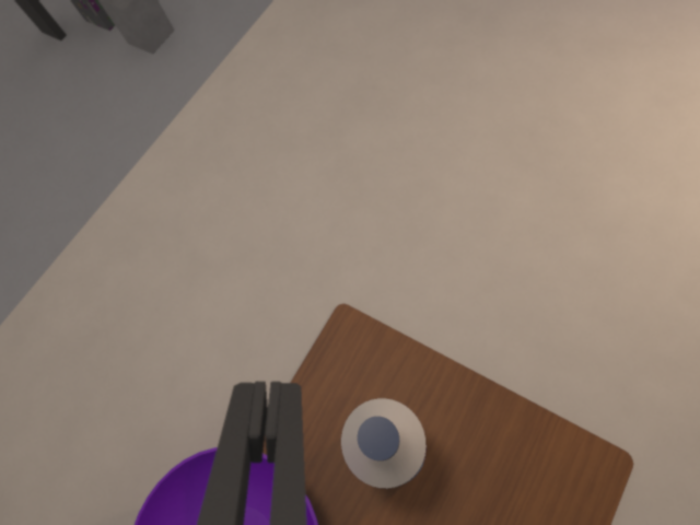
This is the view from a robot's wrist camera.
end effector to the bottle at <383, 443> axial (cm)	12.5
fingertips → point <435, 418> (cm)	40.9
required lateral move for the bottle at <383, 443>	right
